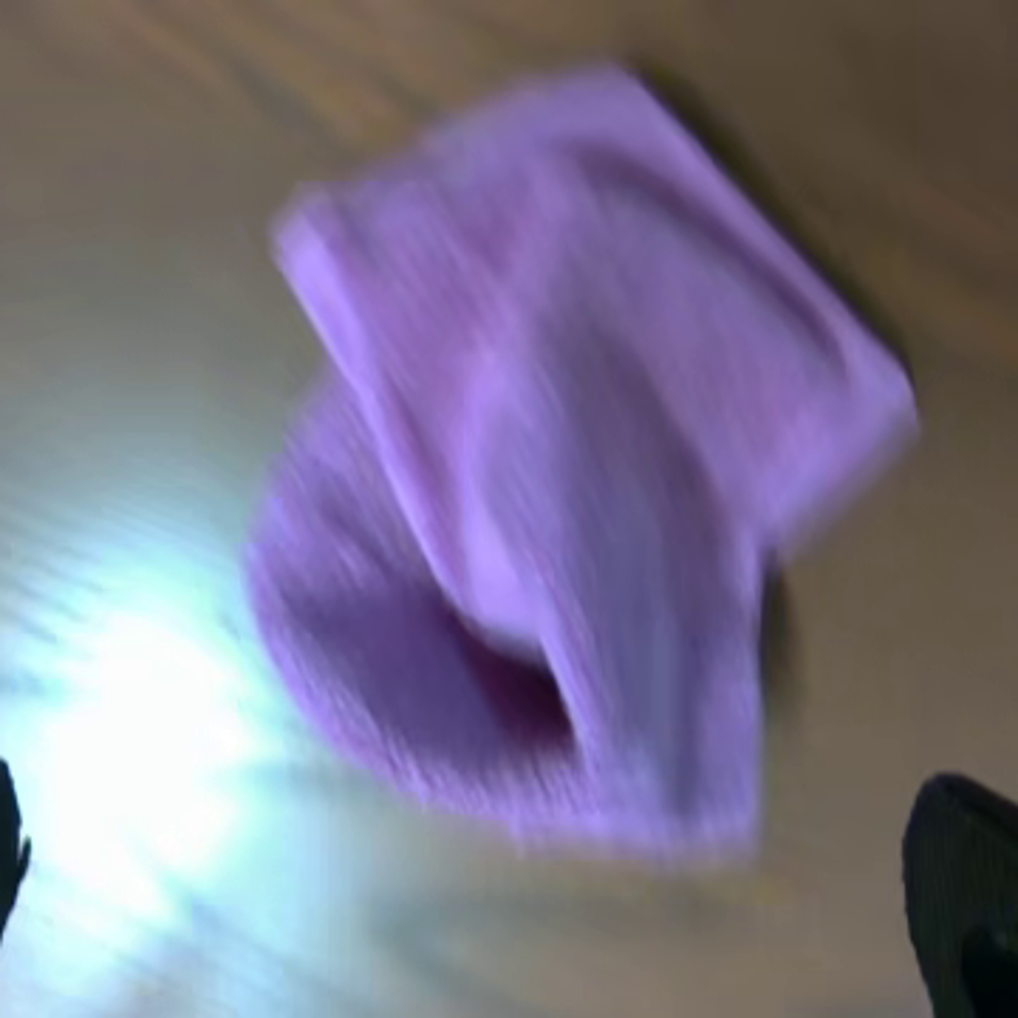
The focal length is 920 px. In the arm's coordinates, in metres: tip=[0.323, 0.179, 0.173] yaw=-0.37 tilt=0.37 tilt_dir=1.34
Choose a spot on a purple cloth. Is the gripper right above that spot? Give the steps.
Purple cloth: pixel (606, 408)
Going straight down, the gripper lands at: (490, 593)
Gap right in the image ≈ 0.031 m
Gap up in the image ≈ 0.051 m
Image right, in the arm's axes = (cos(yaw), sin(yaw)) = (cos(-0.37), sin(-0.37)) = (0.932, -0.362)
Image up, in the arm's axes = (-sin(yaw), cos(yaw)) = (0.362, 0.932)
Move = gap right × image right + gap up × image up = 0.031 × (0.932, -0.362) + 0.051 × (0.362, 0.932) = (0.047, 0.036) m
Target = tip + move = (0.323, 0.179) + (0.047, 0.036) = (0.370, 0.215) m
Distance to move = √(0.047² + 0.036²) = 0.059 m
Lined up (within 0.02 m)? 0.059 ≥ 0.02, so no
